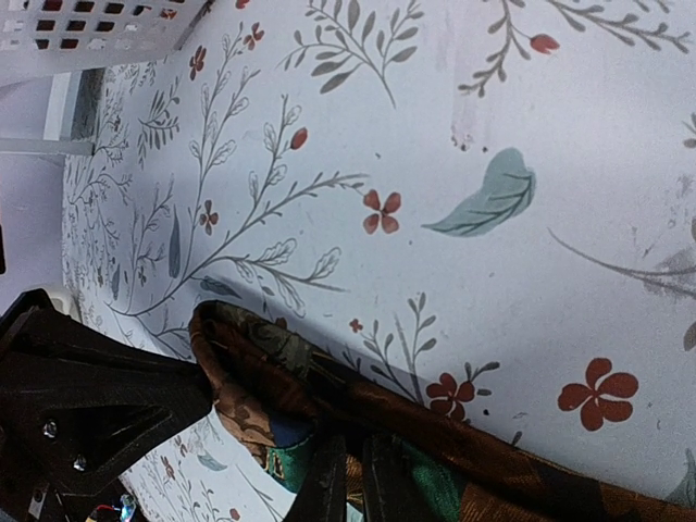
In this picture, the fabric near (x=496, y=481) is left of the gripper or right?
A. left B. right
B. right

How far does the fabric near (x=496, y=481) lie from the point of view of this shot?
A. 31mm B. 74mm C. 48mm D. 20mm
B. 74mm

